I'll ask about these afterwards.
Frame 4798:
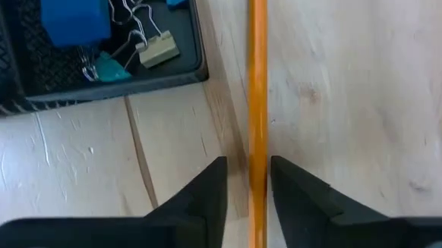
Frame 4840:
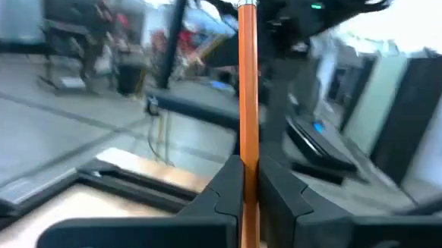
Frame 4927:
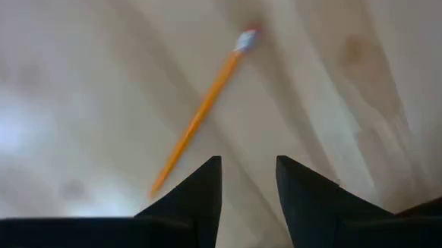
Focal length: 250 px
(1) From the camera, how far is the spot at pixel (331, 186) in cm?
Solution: I'd estimate 7.3 cm.
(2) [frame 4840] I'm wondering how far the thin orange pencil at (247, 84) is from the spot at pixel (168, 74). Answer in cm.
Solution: Just about 80.6 cm.
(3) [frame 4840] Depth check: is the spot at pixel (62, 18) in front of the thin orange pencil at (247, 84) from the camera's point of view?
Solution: nope
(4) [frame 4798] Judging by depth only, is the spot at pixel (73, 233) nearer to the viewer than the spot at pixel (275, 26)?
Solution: yep
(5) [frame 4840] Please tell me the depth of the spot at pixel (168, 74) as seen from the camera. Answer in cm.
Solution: Somewhere near 86.6 cm.
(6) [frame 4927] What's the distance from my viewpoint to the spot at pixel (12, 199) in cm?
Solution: Around 25.6 cm.
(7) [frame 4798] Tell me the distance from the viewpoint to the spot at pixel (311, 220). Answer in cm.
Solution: Its depth is about 6.5 cm.
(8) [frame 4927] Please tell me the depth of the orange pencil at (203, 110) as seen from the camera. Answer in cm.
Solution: Roughly 20.4 cm.
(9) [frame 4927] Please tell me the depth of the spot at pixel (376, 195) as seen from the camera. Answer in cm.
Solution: 23.9 cm, roughly.
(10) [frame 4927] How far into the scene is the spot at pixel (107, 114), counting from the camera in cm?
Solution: Depth: 20.9 cm.
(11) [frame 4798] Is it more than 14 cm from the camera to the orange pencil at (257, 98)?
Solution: nope
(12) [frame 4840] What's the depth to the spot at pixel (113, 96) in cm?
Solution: Somewhere near 422.6 cm.
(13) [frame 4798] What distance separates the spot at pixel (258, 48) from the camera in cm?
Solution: Estimated at 10.3 cm.
